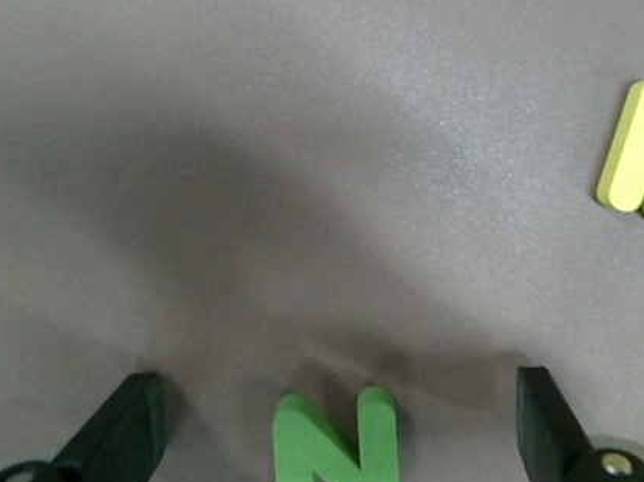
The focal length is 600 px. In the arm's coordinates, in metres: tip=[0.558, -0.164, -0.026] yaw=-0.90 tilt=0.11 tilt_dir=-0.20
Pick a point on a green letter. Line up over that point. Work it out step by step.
Green letter: at (314, 451)
Going straight down, the gripper lands at: (342, 379)
Error right in the picture ≈ -0.007 m
Error up in the picture ≈ -0.007 m
Picture right, in the arm's axes = (cos(yaw), sin(yaw)) = (cos(-0.90), sin(-0.90)) = (0.622, -0.783)
Picture up, in the arm's axes = (-sin(yaw), cos(yaw)) = (0.783, 0.622)
Move = error right × picture right + error up × picture up = -0.007 × (0.622, -0.783) + (-0.007) × (0.783, 0.622) = (-0.010, 0.001) m
Goal = tip + move = (0.558, -0.164) + (-0.010, 0.001) = (0.548, -0.163) m
Distance to move = √((-0.010)² + 0.001²) = 0.010 m
Lined up already (within 0.02 m)? 0.010 < 0.02, so yes
